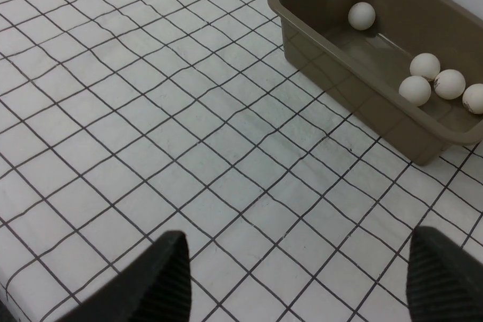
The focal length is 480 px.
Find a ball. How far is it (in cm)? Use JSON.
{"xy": [415, 87], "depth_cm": 62.8}
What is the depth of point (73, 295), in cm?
40.8
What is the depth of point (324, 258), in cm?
47.2
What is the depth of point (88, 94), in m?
0.55
